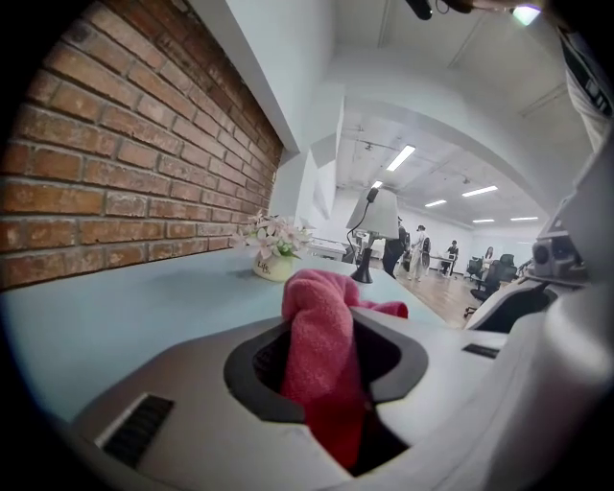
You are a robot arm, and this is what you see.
Prompt: I need to know if the surface at (322, 307) is closer than 10cm to the camera.
Response: yes

Prompt: Identify the one closer to the camera: the pink cloth @ (321, 344) or the surface at (272, 203). Tell me briefly.
Response: The pink cloth @ (321, 344), by the look of it.

Prompt: how far away is the surface at (434, 292) from the camera in this shot
Tell me briefly.
Response: Approximately 261.8cm.

Prompt: The surface at (430, 227) is further than the surface at (254, 181) by how much? Tell me briefly.
Response: It's 371.0cm farther away.

Prompt: distance from camera to the surface at (311, 199)? Tell me briefly.
Response: About 120.6cm.

Prompt: Can you measure the surface at (254, 181) to the pink cloth @ (321, 344)? Tell me briefly.
Response: Roughly 79.7cm in a straight line.

